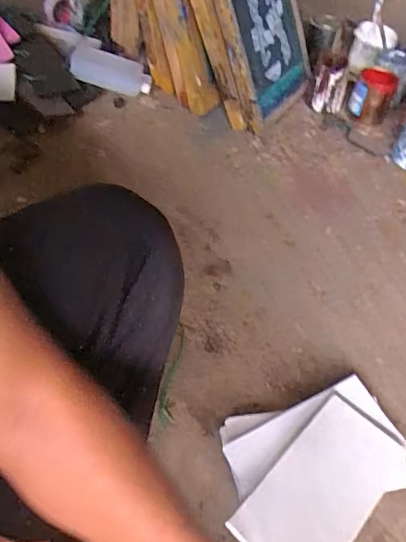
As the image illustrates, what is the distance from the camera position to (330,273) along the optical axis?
1.060 metres

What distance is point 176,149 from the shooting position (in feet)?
4.301

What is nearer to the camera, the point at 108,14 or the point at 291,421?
the point at 291,421

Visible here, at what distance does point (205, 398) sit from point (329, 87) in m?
0.914

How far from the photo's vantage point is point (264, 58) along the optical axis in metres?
1.246

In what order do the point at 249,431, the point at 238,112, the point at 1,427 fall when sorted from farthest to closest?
the point at 238,112 → the point at 249,431 → the point at 1,427

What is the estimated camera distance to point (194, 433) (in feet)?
2.622

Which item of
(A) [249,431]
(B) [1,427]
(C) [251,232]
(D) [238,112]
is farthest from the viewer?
(D) [238,112]

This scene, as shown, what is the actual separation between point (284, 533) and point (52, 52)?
1231mm

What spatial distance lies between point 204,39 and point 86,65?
0.375 metres

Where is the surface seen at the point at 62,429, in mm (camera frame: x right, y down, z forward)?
(-104, 117, 376)

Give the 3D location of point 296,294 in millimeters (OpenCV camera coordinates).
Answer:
(189, 46, 1026)

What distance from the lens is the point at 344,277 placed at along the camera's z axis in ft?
3.434

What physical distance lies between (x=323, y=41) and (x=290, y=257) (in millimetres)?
829

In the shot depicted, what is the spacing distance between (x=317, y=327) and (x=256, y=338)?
12.4 cm

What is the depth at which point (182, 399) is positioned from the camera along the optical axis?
33.08 inches

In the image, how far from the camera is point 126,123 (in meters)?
1.340

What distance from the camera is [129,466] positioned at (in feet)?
1.296

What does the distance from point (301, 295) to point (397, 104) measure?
0.667 m

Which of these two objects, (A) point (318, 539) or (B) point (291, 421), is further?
(B) point (291, 421)

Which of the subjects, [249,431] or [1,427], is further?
[249,431]

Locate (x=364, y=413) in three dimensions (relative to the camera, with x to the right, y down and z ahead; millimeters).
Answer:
(256, 226, 813)

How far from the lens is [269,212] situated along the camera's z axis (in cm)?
117.8
